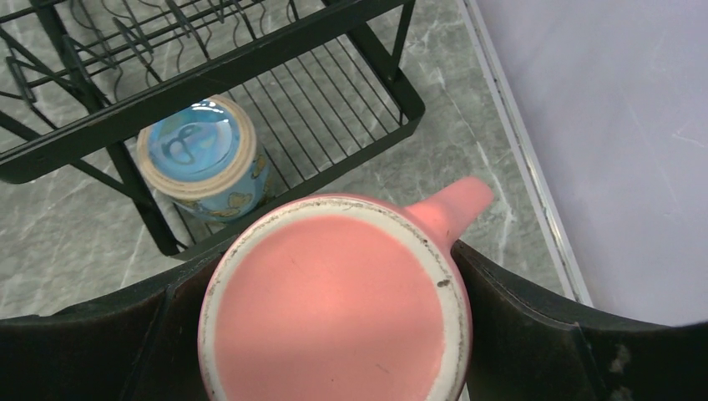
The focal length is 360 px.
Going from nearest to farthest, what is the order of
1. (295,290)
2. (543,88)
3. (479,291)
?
(295,290)
(479,291)
(543,88)

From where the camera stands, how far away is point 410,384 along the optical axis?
7.5 cm

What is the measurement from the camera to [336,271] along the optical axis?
82 mm

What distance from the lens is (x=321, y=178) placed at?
1.182 ft

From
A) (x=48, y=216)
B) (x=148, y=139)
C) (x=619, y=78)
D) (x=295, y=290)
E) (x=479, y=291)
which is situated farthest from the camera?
(x=48, y=216)

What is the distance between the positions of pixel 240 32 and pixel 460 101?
11.07 inches

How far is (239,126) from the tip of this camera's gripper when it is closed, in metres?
0.157

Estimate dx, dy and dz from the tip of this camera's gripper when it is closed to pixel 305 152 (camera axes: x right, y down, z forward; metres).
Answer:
(-0.057, -0.071, 0.260)

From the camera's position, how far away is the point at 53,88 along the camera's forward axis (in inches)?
16.04

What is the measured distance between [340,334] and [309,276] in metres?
0.014

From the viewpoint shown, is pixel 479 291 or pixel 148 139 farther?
pixel 148 139

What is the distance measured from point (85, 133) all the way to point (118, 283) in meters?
0.264

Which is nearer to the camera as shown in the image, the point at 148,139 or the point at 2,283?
the point at 148,139

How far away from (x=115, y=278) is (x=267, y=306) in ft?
1.180

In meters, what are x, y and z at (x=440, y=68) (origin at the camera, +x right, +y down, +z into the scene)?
(0.102, -0.166, 0.461)

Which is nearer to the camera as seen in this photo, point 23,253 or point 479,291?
point 479,291

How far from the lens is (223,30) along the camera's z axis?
0.435m

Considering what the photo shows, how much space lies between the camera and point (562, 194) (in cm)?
44.7

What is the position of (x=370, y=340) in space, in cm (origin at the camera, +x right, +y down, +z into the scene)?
(0.2, 3.0, 7.8)

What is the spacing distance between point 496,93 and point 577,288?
25.3 cm

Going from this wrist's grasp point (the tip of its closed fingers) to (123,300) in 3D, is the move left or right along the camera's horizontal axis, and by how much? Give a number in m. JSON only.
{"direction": "left", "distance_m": 0.048}

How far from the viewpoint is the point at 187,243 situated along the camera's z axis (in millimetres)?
373

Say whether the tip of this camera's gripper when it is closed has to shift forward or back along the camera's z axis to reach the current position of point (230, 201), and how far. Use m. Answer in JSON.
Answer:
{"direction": "forward", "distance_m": 0.129}

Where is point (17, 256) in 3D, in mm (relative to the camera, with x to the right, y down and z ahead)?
(-340, 57, 354)

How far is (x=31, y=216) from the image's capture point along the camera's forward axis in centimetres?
36.6

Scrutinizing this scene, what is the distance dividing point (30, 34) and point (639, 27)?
2.110ft

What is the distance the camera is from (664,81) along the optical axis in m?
0.301
